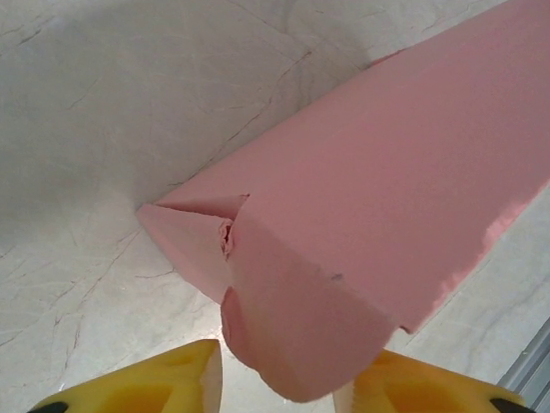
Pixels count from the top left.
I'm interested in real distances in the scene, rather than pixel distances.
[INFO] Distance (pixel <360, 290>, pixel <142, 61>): 6 inches
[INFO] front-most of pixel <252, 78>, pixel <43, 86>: pixel <43, 86>
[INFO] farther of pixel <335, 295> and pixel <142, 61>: pixel <142, 61>
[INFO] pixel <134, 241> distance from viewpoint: 7 inches
